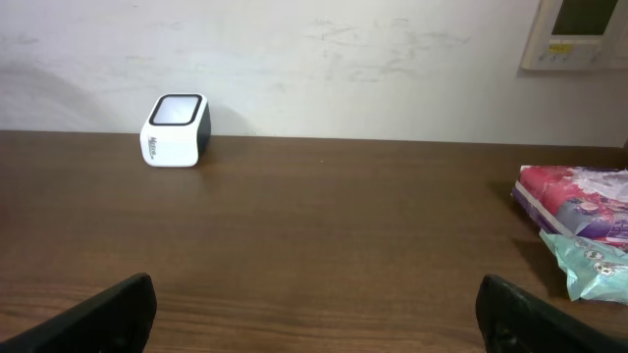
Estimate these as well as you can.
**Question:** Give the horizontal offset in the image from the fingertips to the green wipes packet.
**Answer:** right 25.2 cm

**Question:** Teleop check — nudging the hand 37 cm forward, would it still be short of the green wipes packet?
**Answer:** no

